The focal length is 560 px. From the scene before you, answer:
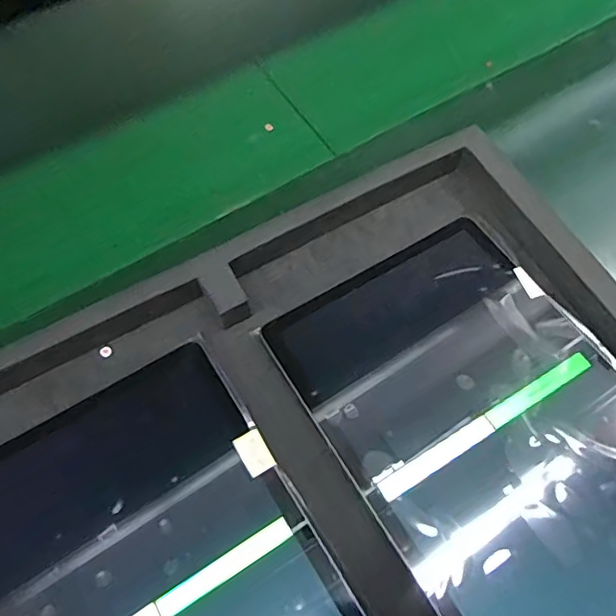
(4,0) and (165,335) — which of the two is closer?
(165,335)

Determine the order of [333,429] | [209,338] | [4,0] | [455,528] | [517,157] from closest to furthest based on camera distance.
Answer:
1. [455,528]
2. [333,429]
3. [209,338]
4. [517,157]
5. [4,0]

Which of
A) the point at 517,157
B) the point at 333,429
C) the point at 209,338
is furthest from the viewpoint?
the point at 517,157

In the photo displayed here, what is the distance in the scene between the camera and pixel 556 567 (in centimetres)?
26.8

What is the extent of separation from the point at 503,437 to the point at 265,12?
0.54 meters

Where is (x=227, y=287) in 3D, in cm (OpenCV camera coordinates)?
(-4.8, -1.2, 34.0)

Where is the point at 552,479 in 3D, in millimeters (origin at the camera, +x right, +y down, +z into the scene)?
(131, 92, 288)

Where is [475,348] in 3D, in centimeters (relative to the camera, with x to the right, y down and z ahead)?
(10.2, 2.5, 33.1)

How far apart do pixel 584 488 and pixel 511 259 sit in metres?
0.15

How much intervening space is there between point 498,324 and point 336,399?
0.366 feet

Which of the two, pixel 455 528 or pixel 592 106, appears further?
pixel 592 106

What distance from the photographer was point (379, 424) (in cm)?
31.1

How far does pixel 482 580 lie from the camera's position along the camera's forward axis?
268 mm

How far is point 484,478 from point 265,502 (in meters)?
0.12

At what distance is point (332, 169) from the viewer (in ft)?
1.43

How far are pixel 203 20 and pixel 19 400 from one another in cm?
44.4

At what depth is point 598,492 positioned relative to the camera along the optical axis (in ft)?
0.93

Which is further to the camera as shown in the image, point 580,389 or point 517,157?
point 517,157

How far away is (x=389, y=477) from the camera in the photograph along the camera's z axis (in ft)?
0.97

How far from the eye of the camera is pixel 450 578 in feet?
0.88

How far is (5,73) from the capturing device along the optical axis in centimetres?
48.7

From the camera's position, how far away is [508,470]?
293 mm

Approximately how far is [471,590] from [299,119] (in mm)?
360
